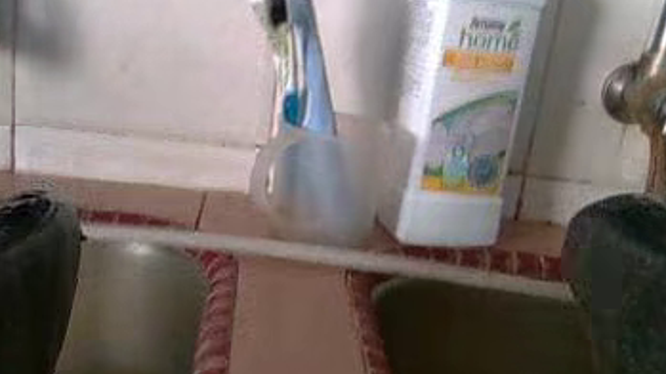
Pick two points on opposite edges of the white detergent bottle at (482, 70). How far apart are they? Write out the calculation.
Actual size ≈ 7.7 cm
Endpoints: (406, 58), (526, 78)
Apparent size = √((526 − 406)² + (78 − 58)²) = 122 px
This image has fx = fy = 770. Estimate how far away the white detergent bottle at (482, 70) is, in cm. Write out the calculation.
Distance = focal length × actual size / apparent size = 770 × 7.7 / 122 = 48.6 cm
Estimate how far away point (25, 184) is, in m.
0.553
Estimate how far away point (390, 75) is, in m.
0.551
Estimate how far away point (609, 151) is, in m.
0.568
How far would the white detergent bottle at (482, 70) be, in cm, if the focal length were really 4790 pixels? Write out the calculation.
Distance = focal length × actual size / apparent size = 4790 × 7.7 / 122 = 302.3 cm
